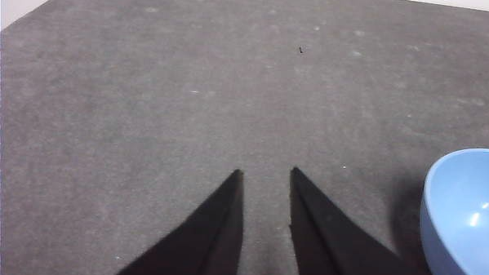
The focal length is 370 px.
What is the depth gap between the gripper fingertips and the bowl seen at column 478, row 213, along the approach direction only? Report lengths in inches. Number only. 4.4
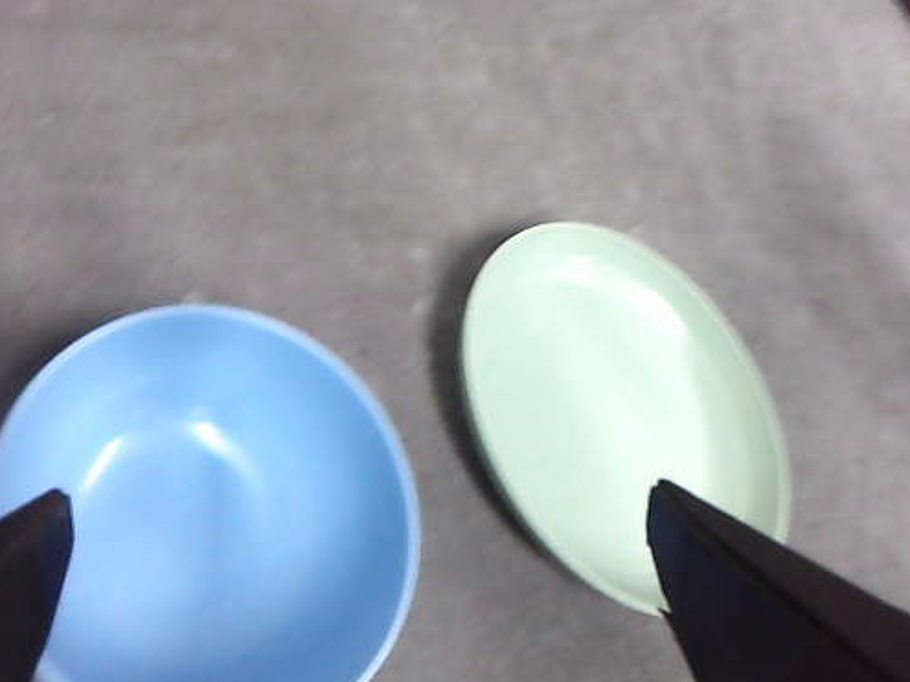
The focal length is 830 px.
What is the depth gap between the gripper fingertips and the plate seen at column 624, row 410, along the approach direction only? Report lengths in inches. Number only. 10.9
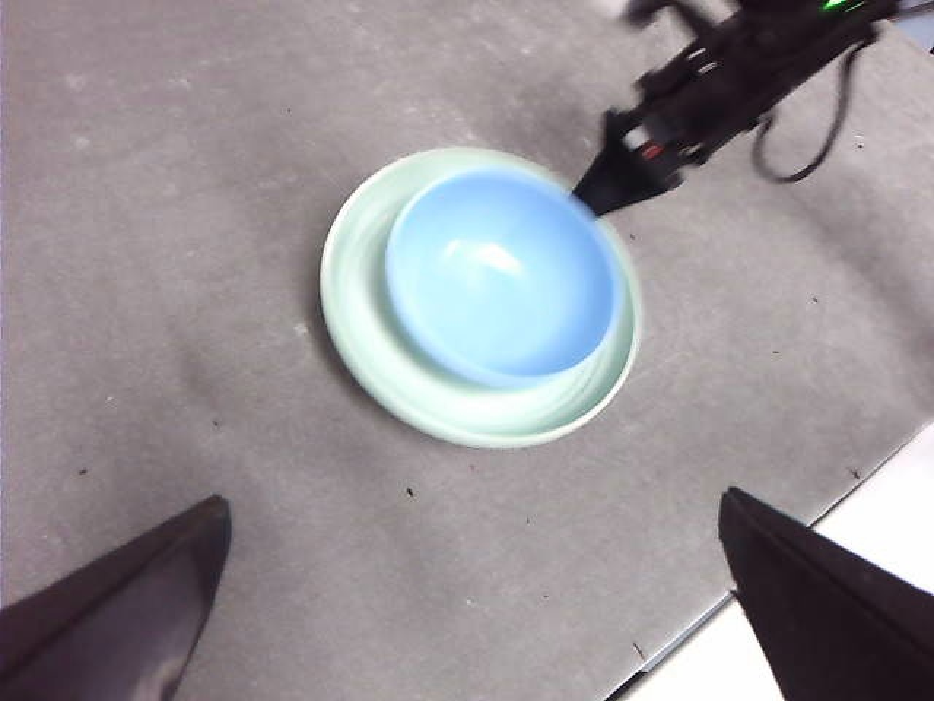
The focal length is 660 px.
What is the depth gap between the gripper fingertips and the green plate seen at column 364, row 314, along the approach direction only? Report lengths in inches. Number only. 11.8
